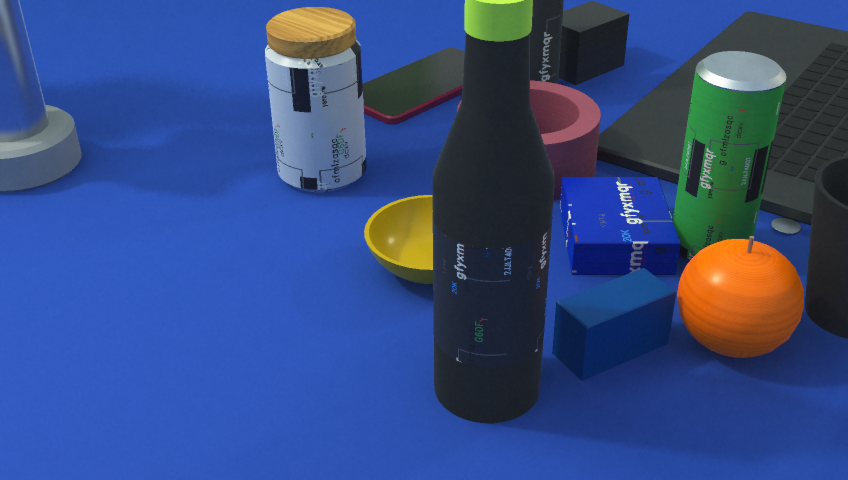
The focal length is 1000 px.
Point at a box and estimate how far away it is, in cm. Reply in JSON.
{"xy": [618, 226], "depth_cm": 65.2}
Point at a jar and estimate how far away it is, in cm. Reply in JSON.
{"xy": [316, 98], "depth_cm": 69.4}
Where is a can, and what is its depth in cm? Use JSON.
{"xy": [726, 148], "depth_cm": 60.4}
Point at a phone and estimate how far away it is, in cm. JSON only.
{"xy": [415, 87], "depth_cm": 87.4}
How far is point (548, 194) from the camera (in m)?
0.476
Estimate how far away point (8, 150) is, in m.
0.731
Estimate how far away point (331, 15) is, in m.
0.708
